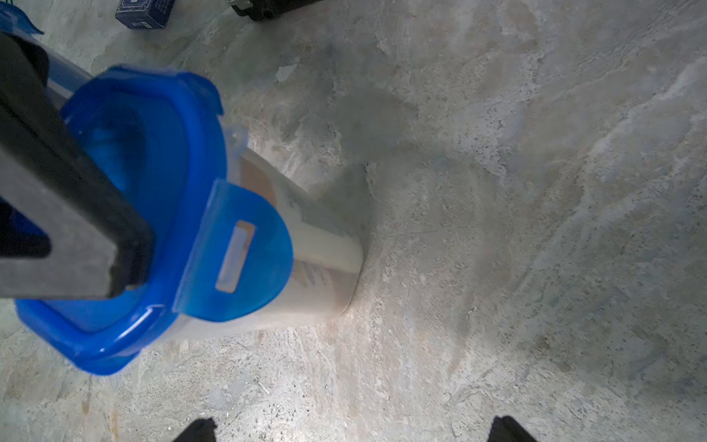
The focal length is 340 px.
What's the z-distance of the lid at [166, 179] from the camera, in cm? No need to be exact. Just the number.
10

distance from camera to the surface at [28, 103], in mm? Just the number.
80

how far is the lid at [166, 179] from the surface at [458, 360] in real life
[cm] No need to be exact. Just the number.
17

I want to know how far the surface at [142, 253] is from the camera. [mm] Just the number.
78

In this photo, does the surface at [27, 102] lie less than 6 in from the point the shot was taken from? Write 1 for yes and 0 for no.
1

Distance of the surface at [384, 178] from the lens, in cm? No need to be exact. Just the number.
23

